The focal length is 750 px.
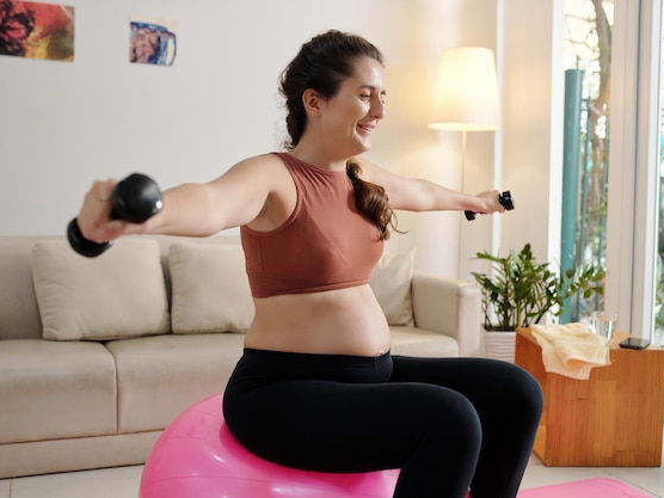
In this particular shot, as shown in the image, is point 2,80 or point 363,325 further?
point 2,80

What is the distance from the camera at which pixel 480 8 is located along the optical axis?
435cm

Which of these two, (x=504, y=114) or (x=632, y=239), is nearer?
(x=632, y=239)

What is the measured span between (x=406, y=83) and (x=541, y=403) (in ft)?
9.67

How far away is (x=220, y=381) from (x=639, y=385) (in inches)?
59.9

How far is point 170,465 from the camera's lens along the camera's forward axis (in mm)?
1488

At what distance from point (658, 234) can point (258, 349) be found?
2579 millimetres

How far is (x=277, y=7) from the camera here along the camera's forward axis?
12.7 ft

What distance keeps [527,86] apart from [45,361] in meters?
2.89

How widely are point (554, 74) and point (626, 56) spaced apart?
17.5 inches

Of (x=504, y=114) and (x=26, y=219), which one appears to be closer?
(x=26, y=219)

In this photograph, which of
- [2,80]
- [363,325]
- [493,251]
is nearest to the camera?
[363,325]

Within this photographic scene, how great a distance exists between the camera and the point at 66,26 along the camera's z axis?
3.45 metres

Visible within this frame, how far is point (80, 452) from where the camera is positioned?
2.61m

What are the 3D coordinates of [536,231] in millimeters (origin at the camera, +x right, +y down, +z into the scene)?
(1110, -97, 4081)

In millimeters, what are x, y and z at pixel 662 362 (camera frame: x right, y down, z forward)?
(1182, 406, 2699)

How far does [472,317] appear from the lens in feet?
10.5

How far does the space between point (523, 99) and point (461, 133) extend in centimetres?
40

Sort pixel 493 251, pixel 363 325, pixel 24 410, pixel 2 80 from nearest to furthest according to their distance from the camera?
pixel 363 325 < pixel 24 410 < pixel 2 80 < pixel 493 251

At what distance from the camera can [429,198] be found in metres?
1.96

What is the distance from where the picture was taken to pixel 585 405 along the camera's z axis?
2.70 m

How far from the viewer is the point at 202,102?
374 centimetres

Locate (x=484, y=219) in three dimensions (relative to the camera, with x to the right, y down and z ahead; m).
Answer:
(0.89, -0.17, 4.38)
